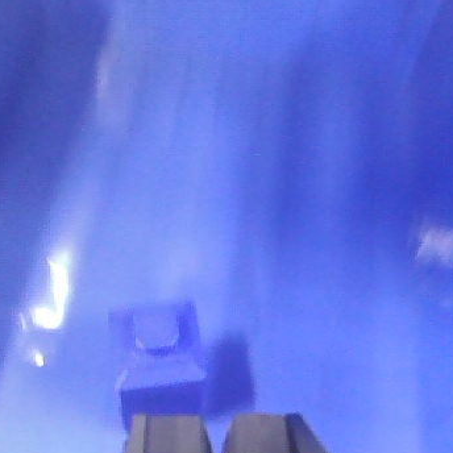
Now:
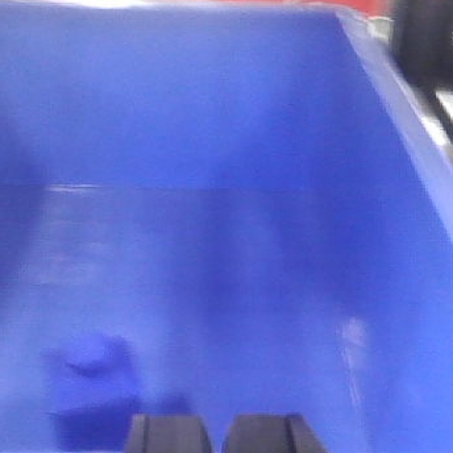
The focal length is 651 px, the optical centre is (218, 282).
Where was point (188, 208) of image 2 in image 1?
[267, 93]
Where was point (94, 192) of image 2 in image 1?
[161, 58]
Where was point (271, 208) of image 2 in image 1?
[361, 103]
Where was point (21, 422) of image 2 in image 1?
[79, 350]
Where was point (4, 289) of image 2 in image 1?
[62, 181]
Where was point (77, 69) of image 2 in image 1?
out of view
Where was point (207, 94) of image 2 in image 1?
out of view
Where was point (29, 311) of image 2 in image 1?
[88, 214]
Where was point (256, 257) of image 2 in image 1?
[335, 170]
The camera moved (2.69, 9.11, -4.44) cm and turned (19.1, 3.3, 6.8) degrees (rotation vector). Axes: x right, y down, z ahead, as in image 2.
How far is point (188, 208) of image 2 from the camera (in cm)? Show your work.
Match in image 1: (267, 93)
Lens distortion: small
With the camera's turn undone = (267, 93) rotated by (-19.1, -3.3, -6.8) degrees = (219, 313)
Parallax in y = 313 − 208 = 105 px
Pixels from centre = 313 − 282 = 31 px
Depth = (focal length × move down − pixels from centre × move ahead) ÷ parallax = (651 × 9.11 − 31 × (-4.44)) ÷ 105 = (5930.61 − (-137.64)) ÷ 105 = 6068.25 ÷ 105 = 57.8 cm
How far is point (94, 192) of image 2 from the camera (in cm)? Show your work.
Match in image 1: (161, 58)
Lens distortion: small
With the camera's turn undone = (161, 58) rotated by (-19.1, -3.3, -6.8) degrees = (114, 292)
Parallax in y = 292 − 192 = 100 px
Pixels from centre = 292 − 282 = 10 px
Depth = (focal length × move down − pixels from centre × move ahead) ÷ parallax = (651 × 9.11 − 10 × (-4.44)) ÷ 100 = (5930.61 − (-44.4)) ÷ 100 = 5975.01 ÷ 100 = 59.8 cm
